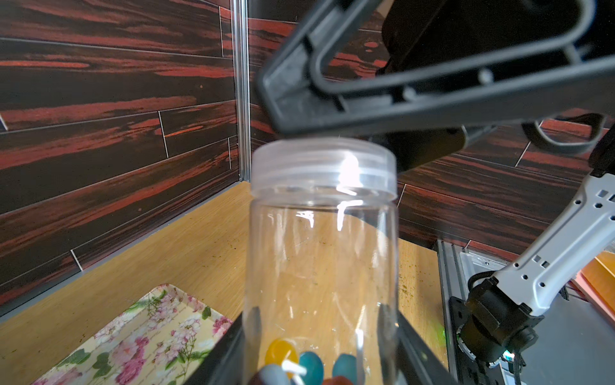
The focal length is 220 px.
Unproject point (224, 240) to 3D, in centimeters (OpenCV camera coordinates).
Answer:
(-23.2, 10.9, 55.2)

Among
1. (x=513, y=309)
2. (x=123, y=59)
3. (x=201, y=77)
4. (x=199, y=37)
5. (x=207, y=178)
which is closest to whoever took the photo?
(x=513, y=309)

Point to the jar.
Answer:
[320, 253]

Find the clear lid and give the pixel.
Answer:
[323, 166]

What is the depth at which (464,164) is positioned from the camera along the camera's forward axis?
0.572m

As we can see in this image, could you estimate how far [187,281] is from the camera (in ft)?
1.457

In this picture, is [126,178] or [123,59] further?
[126,178]

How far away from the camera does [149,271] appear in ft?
1.473

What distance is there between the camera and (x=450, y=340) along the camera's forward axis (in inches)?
16.57

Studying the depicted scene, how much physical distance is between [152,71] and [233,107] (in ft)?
0.860

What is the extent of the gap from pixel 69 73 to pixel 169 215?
0.339m

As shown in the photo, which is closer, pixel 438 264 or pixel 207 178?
pixel 438 264

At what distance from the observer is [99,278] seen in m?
0.418

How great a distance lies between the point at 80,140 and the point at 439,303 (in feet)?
2.558

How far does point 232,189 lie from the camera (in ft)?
2.463

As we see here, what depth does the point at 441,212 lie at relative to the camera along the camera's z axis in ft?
2.107

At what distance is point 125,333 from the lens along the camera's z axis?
35.0 centimetres

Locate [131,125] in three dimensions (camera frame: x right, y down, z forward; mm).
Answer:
(-384, -136, 450)

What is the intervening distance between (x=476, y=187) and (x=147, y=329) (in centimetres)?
78.4
